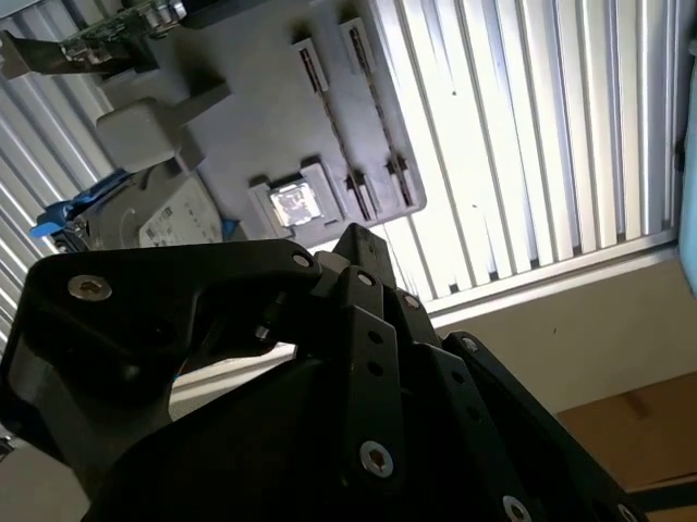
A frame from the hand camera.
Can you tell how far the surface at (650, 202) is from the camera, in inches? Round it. Estimated at 15 inches.
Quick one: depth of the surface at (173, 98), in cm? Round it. 32 centimetres from the camera.
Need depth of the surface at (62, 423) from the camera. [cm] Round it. Its depth is about 7 centimetres.
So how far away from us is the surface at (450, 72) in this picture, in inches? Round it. Depth: 13 inches.
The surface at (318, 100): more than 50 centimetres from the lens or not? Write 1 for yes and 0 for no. 0
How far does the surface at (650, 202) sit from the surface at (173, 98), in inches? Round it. About 16 inches apart.
